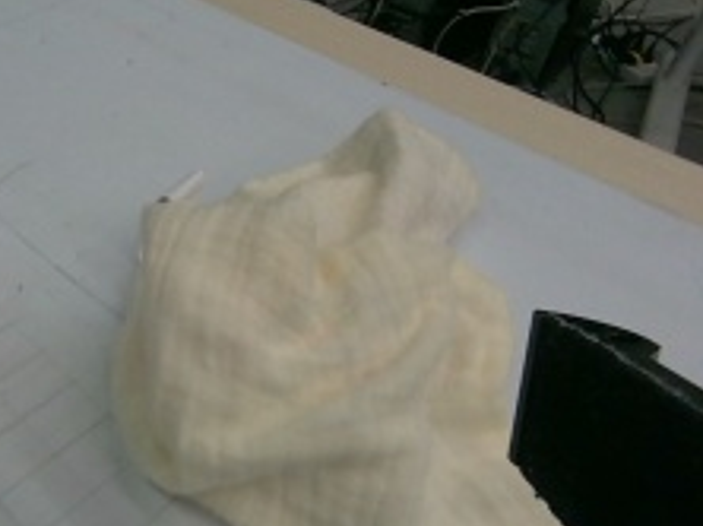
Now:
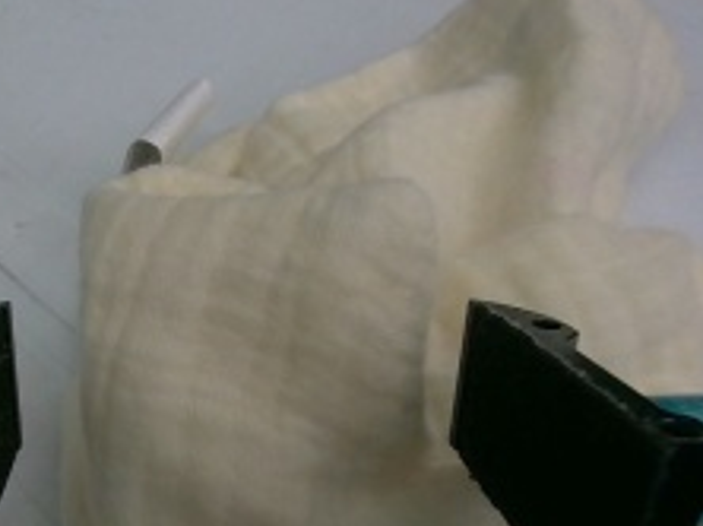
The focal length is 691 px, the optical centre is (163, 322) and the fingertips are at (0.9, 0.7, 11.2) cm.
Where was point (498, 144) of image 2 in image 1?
[360, 202]
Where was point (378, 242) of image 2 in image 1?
[288, 221]
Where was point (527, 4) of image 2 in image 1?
[379, 138]
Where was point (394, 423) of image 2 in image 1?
[295, 308]
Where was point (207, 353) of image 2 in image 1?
[207, 269]
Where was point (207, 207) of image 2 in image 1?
[207, 208]
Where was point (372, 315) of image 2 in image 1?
[286, 253]
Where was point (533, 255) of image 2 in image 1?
[366, 244]
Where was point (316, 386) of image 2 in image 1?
[258, 287]
